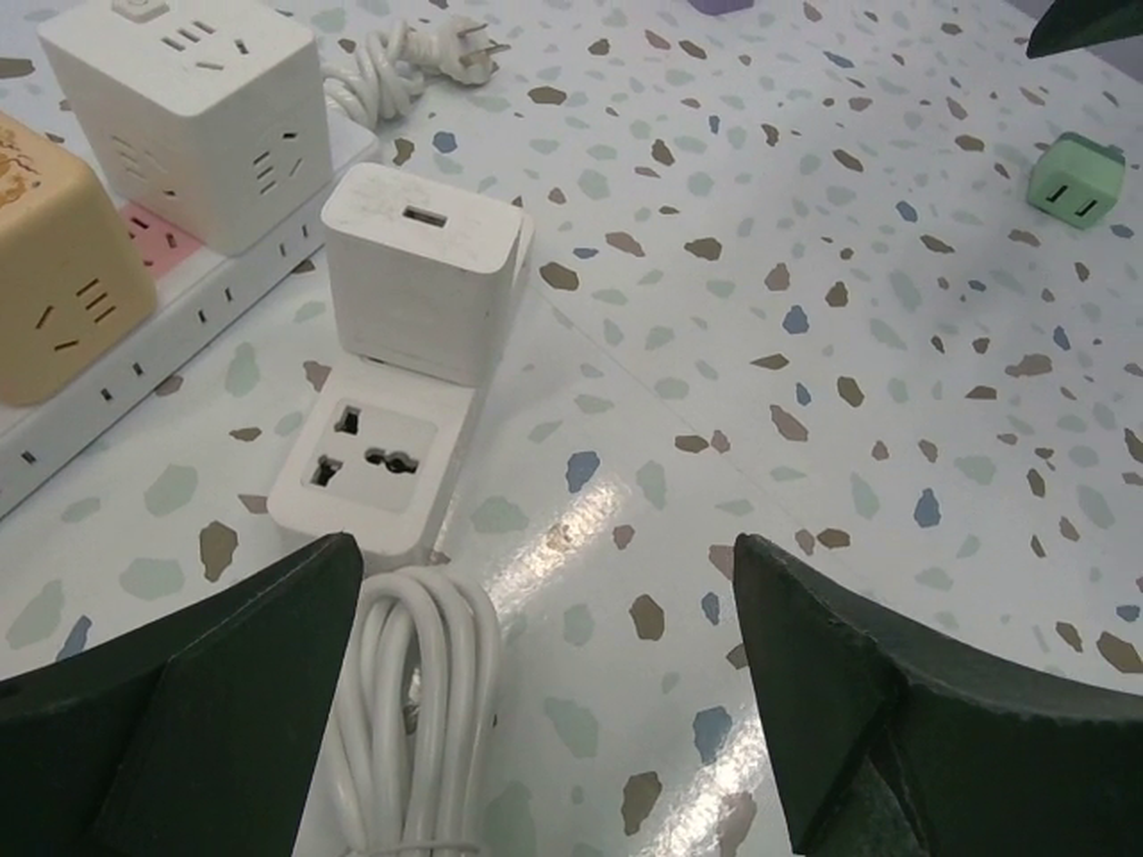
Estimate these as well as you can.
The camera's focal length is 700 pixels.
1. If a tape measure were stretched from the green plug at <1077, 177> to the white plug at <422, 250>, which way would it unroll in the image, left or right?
left
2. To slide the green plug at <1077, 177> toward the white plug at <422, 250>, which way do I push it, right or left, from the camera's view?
left
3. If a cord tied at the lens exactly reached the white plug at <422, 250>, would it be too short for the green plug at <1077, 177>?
yes
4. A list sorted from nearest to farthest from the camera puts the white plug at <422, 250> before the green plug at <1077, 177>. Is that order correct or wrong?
correct
